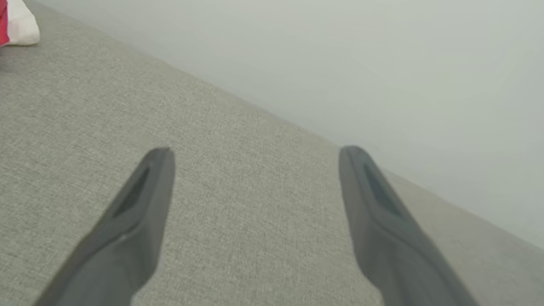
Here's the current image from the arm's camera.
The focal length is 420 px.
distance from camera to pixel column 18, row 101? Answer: 297 millimeters
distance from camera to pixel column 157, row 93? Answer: 393 millimeters
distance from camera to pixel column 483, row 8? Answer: 561 millimeters
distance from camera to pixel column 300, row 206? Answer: 351 millimeters
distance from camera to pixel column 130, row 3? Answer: 612 millimeters
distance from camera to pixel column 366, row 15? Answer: 583 millimeters
